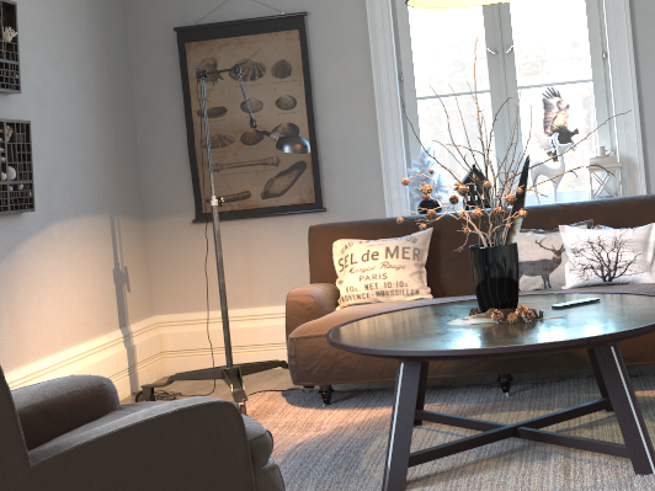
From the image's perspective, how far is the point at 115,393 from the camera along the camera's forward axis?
3233 mm

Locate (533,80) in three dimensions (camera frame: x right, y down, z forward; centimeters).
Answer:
(114, -91, 597)

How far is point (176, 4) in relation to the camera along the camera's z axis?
632 centimetres

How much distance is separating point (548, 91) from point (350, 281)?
1626 millimetres

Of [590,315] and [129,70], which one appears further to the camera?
[129,70]

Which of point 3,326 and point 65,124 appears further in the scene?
point 65,124

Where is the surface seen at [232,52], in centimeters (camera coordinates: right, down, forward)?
(-54, -111, 623)

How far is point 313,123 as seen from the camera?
617 centimetres

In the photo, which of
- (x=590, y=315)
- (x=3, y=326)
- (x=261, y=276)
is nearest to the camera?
(x=590, y=315)

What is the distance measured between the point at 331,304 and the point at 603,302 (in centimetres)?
159

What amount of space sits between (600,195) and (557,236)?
729 millimetres

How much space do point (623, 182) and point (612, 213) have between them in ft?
2.03

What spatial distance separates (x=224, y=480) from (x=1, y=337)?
2.42 metres

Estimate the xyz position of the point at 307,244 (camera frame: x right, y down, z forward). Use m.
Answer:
(-0.11, -0.01, 6.27)

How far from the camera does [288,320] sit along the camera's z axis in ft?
16.8

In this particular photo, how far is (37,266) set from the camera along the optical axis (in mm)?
5156

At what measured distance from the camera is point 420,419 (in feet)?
14.5

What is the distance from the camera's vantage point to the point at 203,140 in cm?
631

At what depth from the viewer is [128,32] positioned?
21.0 feet

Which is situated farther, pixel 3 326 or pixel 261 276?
pixel 261 276

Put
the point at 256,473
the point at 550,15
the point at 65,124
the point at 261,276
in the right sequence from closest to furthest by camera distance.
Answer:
the point at 256,473, the point at 65,124, the point at 550,15, the point at 261,276

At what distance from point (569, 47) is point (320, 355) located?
2.31 m

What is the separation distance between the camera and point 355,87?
6141 millimetres
